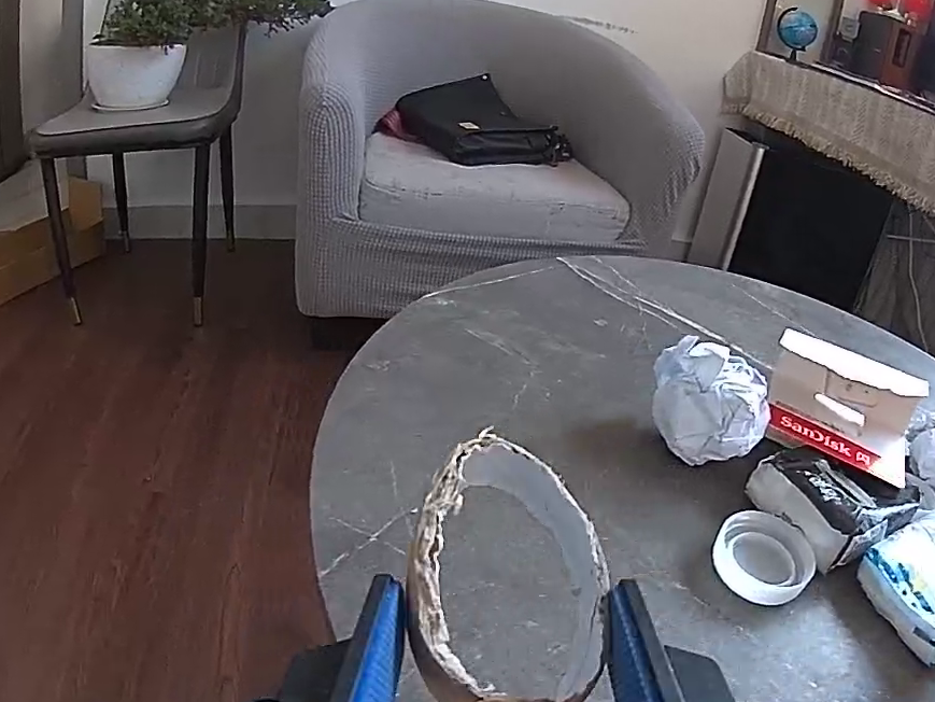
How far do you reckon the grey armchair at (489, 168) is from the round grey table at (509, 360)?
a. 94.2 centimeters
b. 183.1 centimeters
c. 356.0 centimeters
a. 94.2 centimeters
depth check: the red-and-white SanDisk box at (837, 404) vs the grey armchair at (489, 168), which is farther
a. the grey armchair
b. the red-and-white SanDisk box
a. the grey armchair
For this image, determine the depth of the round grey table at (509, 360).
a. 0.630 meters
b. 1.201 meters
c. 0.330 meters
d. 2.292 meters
c. 0.330 meters
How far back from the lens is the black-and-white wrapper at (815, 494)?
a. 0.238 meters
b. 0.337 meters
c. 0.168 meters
a. 0.238 meters
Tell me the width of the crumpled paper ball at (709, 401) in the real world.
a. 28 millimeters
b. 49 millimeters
b. 49 millimeters
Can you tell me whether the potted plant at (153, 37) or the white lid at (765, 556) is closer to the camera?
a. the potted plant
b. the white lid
b. the white lid
